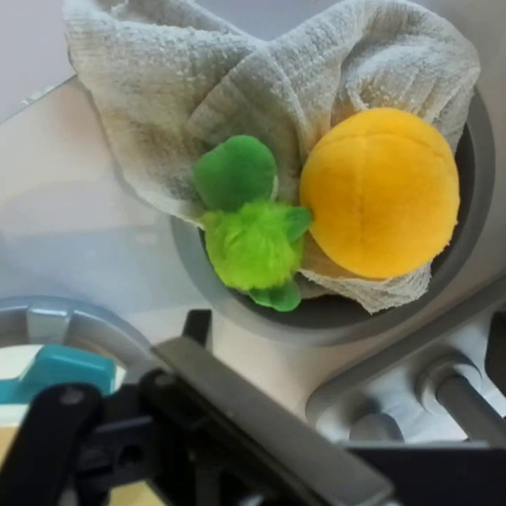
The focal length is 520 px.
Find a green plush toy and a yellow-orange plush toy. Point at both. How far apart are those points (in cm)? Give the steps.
Green plush toy: pixel (254, 227), depth ≈ 18.7 cm
Yellow-orange plush toy: pixel (379, 180), depth ≈ 17.6 cm
Difference across the image ≈ 4.5 cm
Depth difference = 18.7 − 17.6 = 1.1 cm
Distance = √(difference across the image² + depth difference²) = √(4.5² + 1.1²) = 4.6 cm
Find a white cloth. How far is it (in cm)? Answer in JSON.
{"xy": [192, 83], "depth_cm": 20.2}
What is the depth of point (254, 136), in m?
0.206
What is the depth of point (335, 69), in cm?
19.6
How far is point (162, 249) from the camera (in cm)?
24.4
